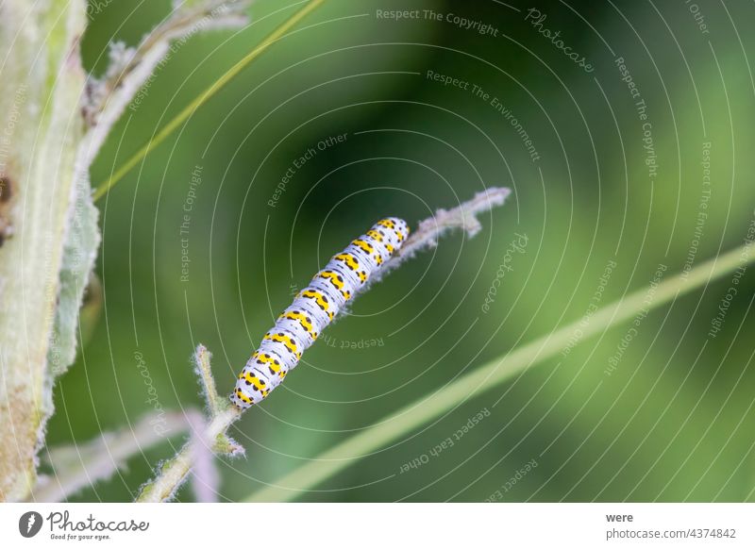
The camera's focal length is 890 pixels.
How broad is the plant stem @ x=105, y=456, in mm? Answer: About 6 mm across.
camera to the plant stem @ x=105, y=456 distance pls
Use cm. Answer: 14.5 cm.
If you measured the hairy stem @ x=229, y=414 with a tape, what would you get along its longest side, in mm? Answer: close to 78 mm
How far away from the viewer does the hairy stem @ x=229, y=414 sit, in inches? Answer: It's 5.7 in away.
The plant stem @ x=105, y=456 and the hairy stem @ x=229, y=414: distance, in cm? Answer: The distance is about 2.1 cm.
